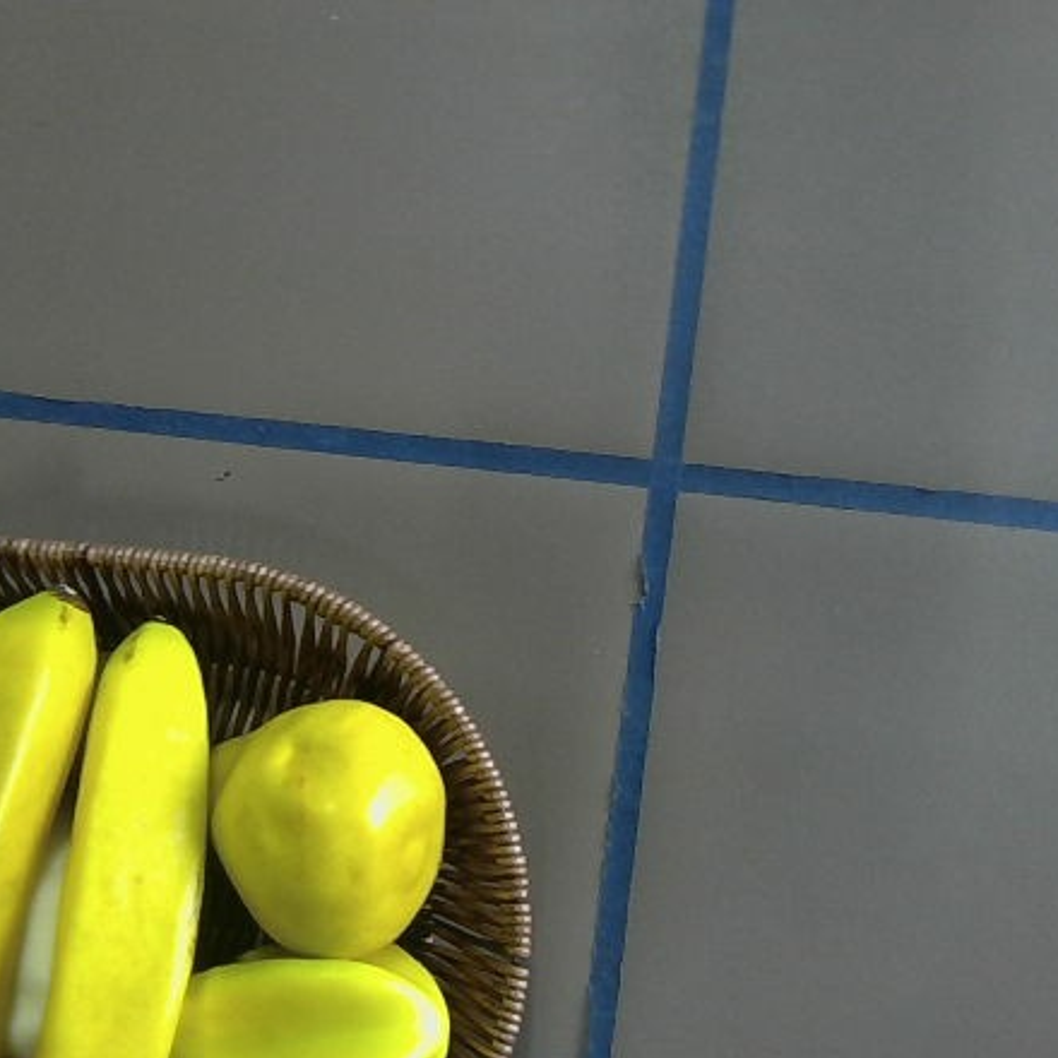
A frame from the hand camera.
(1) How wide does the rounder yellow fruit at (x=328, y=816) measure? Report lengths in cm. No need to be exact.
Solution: 7
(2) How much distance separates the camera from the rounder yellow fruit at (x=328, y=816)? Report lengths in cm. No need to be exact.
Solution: 31
